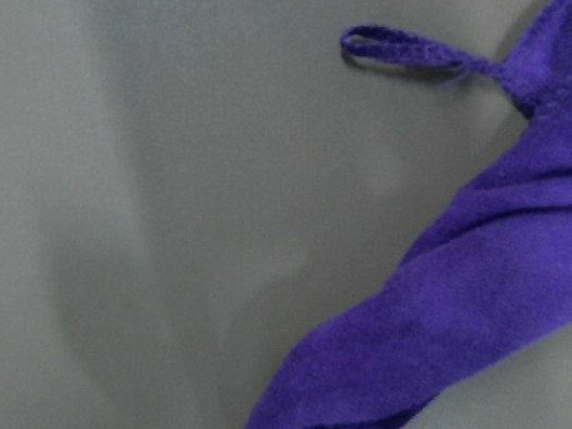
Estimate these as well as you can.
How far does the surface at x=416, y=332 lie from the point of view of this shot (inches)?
5.4 inches

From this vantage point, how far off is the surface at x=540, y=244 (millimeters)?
139 millimeters

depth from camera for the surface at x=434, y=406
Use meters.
0.168 meters

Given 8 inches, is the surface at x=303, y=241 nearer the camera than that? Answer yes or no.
yes

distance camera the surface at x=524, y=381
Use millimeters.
169 millimeters

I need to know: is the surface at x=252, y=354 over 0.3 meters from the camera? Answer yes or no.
no

